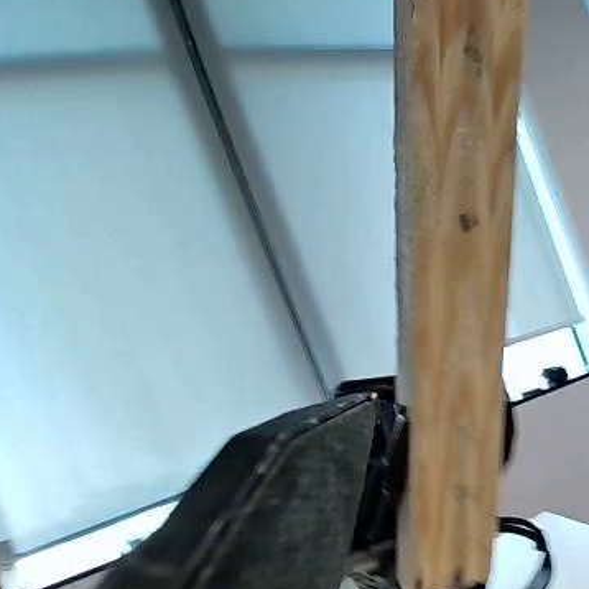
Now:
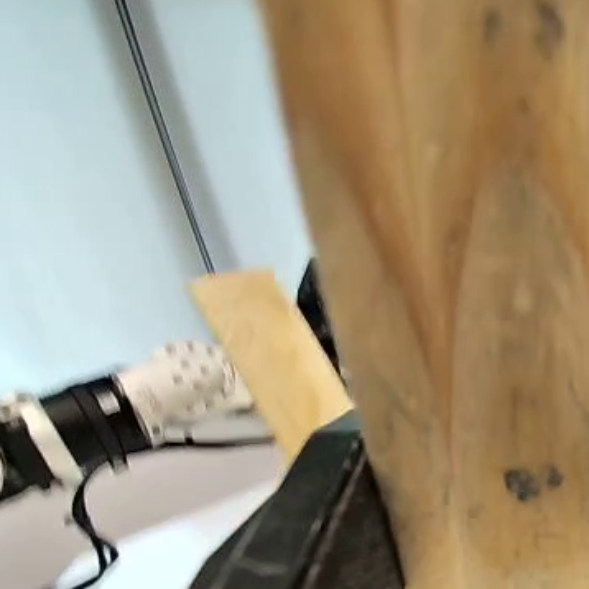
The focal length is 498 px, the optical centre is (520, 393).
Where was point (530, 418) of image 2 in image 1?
moved
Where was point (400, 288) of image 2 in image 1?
moved
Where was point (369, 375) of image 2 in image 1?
moved
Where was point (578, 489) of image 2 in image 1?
moved
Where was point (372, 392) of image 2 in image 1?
moved
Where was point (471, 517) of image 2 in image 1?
moved
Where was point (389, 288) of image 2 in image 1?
moved
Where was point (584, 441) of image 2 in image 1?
moved
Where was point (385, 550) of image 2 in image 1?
on the gripper
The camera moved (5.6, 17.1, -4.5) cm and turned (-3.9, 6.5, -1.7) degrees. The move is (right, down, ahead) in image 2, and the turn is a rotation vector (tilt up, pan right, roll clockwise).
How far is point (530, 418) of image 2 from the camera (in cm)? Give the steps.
Same point in image 1: it moved, so can't triangulate
Depth ≈ 6.0 cm
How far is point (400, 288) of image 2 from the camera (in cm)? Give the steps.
Same point in image 1: it moved, so can't triangulate
Depth ≈ 5.6 cm
